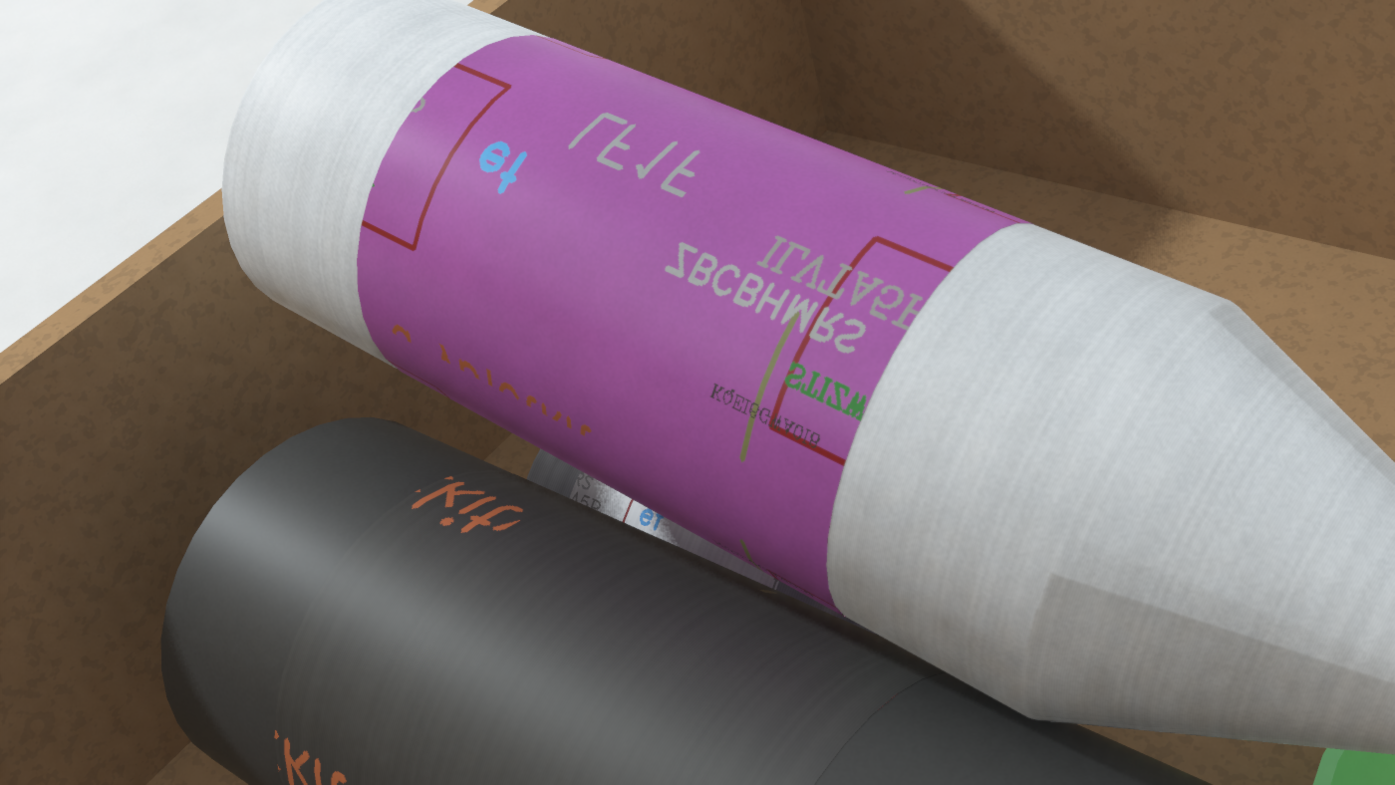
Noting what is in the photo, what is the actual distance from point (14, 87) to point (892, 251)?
2.020 feet

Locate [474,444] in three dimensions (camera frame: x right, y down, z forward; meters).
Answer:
(-0.065, 0.015, 0.468)

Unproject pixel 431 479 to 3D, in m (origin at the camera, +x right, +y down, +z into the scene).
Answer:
(-0.056, 0.018, 0.337)

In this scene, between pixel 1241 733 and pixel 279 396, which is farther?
pixel 279 396

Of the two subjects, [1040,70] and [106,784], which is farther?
[1040,70]

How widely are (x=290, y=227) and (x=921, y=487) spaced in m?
0.143

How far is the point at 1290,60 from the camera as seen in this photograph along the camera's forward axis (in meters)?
0.428

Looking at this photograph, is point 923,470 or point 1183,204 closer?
point 923,470

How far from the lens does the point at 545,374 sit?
0.936 feet

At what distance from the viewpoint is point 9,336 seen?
0.589 meters

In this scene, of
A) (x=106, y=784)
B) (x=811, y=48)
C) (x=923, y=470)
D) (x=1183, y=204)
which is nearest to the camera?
(x=923, y=470)

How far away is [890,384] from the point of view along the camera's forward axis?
24.8 cm

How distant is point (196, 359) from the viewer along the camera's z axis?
15.14 inches

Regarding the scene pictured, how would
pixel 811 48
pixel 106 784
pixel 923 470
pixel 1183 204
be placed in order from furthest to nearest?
pixel 811 48 > pixel 1183 204 > pixel 106 784 > pixel 923 470

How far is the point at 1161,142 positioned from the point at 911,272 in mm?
247

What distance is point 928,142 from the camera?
53.5cm

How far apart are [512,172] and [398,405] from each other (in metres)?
0.165

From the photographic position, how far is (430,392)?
0.448 meters

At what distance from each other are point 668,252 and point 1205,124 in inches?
9.72

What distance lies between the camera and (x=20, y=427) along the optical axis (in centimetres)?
35.4

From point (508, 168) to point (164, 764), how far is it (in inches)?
8.29

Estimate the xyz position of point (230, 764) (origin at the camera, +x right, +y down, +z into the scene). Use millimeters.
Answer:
(-100, 80, 345)

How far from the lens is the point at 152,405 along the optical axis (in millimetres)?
379
